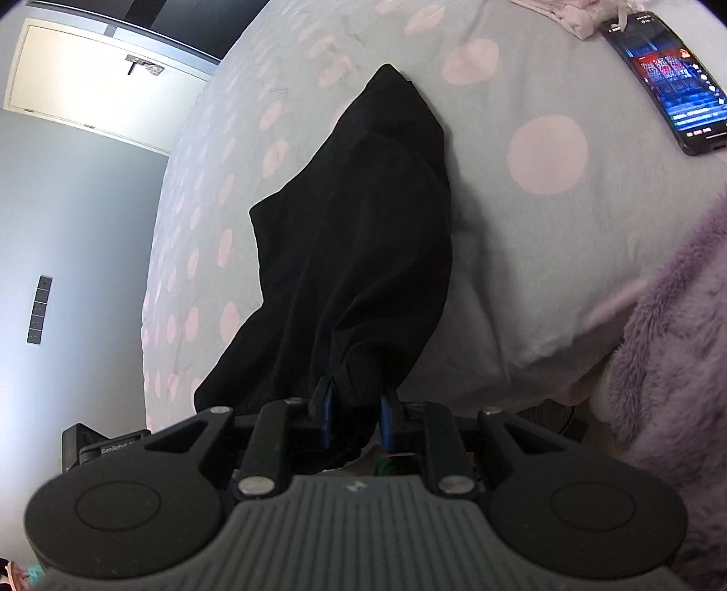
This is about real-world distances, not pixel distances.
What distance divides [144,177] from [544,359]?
9.469ft

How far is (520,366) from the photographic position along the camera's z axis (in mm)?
215

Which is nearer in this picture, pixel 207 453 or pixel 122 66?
pixel 207 453

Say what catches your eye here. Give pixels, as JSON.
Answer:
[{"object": "phone", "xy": [668, 77]}]

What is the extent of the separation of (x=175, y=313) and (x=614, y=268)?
0.84m

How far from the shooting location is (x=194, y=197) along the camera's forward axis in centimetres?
83.3

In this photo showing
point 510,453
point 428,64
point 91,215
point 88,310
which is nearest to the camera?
point 510,453

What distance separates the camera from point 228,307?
531 millimetres

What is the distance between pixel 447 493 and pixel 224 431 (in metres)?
0.06

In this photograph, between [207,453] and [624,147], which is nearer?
[207,453]

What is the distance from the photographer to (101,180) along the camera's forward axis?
1.87 meters

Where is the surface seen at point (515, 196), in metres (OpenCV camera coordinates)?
(0.121, -0.084, 0.232)

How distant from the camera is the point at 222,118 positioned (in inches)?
33.17

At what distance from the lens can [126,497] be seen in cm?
4.5

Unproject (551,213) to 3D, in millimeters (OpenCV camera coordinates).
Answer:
(139, -67, 210)

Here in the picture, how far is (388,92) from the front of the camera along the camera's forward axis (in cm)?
28.2

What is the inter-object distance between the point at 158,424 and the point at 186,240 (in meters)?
0.50

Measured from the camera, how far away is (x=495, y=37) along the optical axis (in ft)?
0.84
